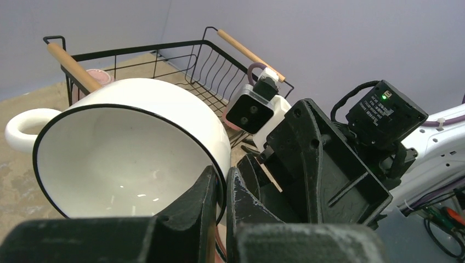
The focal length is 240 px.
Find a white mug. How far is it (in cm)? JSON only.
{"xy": [123, 150], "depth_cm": 16.4}
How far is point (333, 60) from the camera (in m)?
0.68
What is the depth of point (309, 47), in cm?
69.3
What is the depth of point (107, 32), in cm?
63.4
